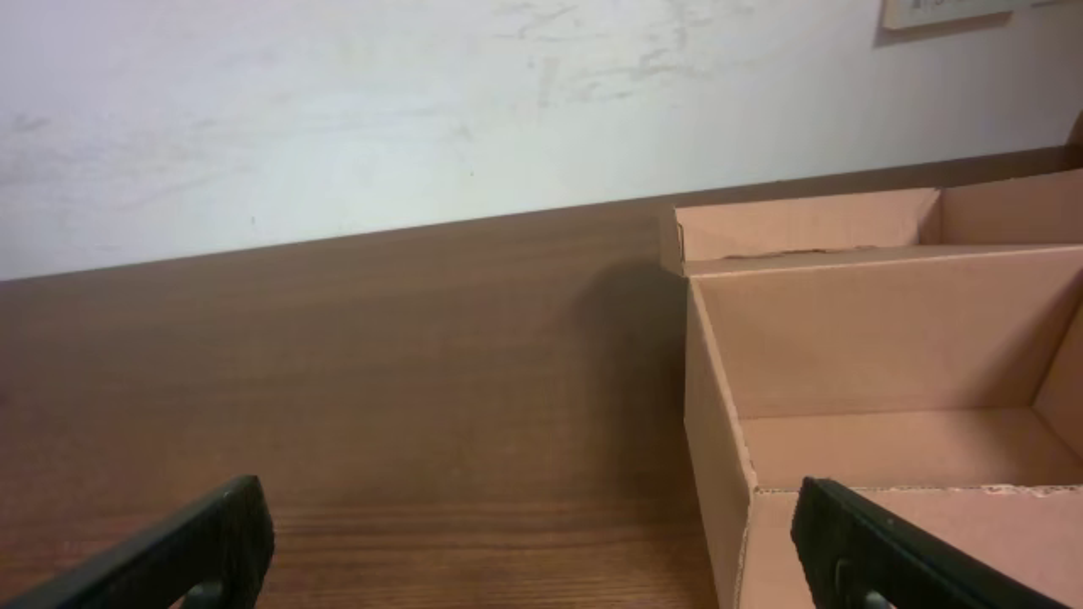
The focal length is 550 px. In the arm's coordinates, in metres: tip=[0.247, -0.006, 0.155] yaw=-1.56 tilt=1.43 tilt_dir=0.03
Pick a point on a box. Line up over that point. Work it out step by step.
Box: at (885, 373)
Going straight down, the gripper lands: below the picture
Gap right in the picture: about 0.172 m
Gap up in the picture: about 0.169 m
Picture right, in the arm's axes = (cos(yaw), sin(yaw)) = (cos(-1.56), sin(-1.56)) = (0.011, -1.000)
Picture up, in the arm's axes = (-sin(yaw), cos(yaw)) = (1.000, 0.011)
Move = gap right * picture right + gap up * picture up = 0.172 * (0.011, -1.000) + 0.169 * (1.000, 0.011) = (0.171, -0.170) m
Goal = tip + move = (0.247, -0.006) + (0.171, -0.170) = (0.418, -0.176) m
Length of the move = sqrt(0.171^2 + (-0.170)^2) = 0.241 m
Lined up to begin with (within 0.02 m)? 0.241 >= 0.02, so no
